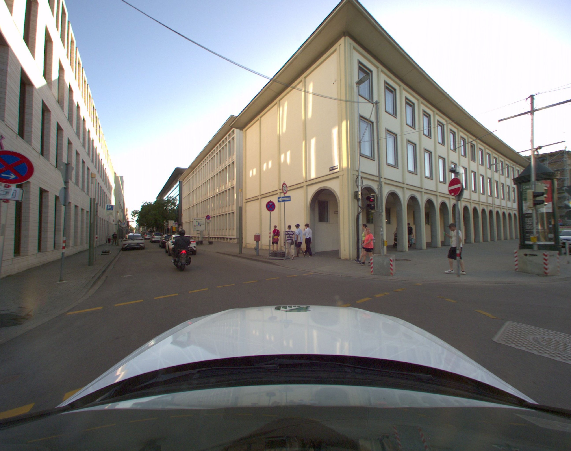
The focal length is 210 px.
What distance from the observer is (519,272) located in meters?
7.08

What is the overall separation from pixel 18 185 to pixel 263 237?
13.6 m

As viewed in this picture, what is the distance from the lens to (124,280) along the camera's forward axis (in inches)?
281

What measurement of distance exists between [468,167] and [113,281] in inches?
1113

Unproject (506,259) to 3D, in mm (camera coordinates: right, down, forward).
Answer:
(9570, 1544, 9437)

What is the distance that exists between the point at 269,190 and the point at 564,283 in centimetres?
1445

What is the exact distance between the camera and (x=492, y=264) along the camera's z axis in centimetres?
861

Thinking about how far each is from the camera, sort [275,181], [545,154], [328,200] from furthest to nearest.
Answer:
[545,154], [275,181], [328,200]

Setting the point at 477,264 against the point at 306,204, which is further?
the point at 306,204

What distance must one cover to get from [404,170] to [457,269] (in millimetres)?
8328

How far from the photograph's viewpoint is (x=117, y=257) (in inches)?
622

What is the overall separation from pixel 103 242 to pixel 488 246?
4595cm

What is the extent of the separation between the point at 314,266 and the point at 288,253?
296 cm

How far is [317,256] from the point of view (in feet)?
37.9

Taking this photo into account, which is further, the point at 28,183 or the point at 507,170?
the point at 507,170

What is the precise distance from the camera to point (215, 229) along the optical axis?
108ft

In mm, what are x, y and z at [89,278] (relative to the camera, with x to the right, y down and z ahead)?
(-6816, 1827, 7290)

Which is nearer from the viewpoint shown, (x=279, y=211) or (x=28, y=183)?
(x=28, y=183)

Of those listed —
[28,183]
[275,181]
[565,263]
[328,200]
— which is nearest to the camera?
[28,183]

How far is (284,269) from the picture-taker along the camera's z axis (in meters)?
8.79

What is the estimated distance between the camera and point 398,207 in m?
13.7

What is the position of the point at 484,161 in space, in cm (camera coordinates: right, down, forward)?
(2190, -692, 2397)

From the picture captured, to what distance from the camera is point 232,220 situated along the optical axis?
1092 inches
